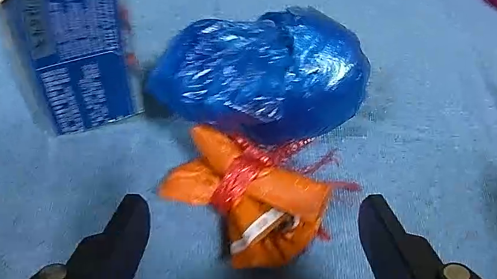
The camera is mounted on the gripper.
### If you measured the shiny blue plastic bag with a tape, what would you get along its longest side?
4.0 inches.

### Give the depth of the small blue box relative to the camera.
5.1 inches.

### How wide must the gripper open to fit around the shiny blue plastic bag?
2.2 inches.

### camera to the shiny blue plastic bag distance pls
6.0 inches.

